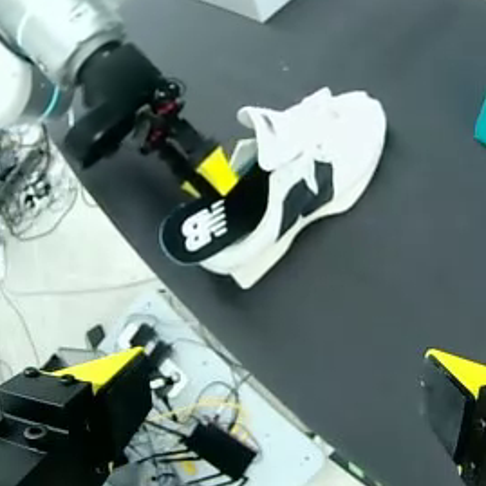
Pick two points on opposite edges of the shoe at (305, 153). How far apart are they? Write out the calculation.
Physical size ≈ 20.3 cm
Opposite edges: (278, 261), (321, 91)
Apparent size = √((321 - 278)² + (261 - 91)²) = 175 px
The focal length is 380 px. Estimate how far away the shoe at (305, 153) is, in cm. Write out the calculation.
Distance from the camera = focal length × physical size / apparent size = 380 × 20.3 / 175 = 44.1 cm
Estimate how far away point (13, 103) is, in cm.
32.5
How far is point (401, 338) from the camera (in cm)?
40.5
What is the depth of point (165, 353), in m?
1.097
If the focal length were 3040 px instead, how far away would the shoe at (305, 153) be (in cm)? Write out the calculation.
Distance from the camera = focal length × physical size / apparent size = 3040 × 20.3 / 175 = 352.6 cm
